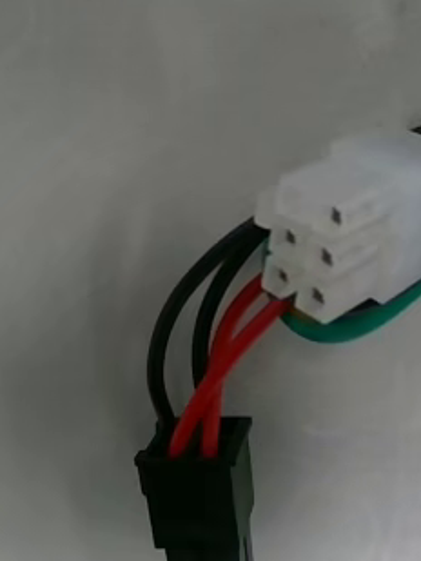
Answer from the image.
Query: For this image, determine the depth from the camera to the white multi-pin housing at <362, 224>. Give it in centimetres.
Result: Roughly 6.2 cm.
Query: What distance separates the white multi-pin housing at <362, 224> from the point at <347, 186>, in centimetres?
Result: I get 0.4 cm.
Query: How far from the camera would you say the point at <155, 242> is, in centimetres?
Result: The depth is 10.1 cm.
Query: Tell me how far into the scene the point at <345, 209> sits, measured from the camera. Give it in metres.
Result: Somewhere near 0.061 m.
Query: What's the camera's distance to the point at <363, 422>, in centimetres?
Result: Close to 10.8 cm.
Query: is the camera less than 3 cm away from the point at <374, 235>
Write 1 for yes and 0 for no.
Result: 0
